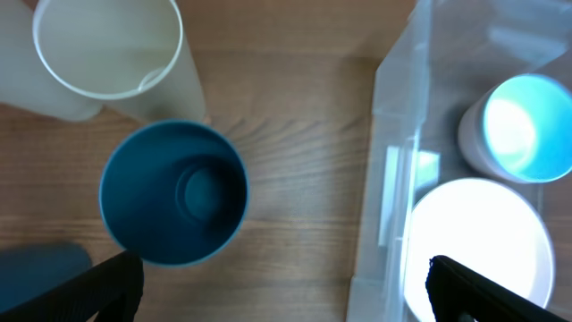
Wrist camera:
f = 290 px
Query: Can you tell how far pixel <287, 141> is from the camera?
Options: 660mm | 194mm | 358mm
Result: 358mm
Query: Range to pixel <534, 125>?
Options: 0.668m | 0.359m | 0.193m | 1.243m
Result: 0.359m
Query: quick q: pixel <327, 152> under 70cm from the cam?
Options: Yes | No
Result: Yes
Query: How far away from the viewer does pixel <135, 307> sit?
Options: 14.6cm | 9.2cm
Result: 9.2cm
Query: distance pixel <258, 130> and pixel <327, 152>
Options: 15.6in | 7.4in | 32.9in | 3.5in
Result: 3.5in
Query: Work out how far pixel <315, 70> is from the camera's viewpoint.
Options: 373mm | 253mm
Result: 373mm
